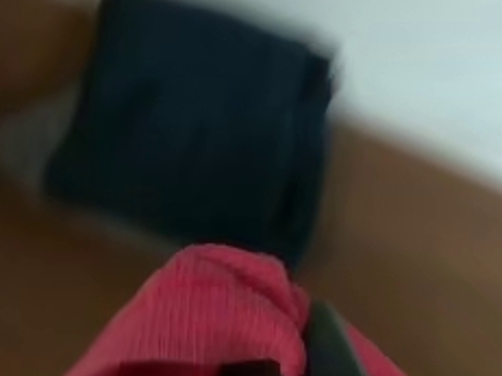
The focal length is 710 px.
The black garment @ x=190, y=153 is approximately 248 millimeters in width.
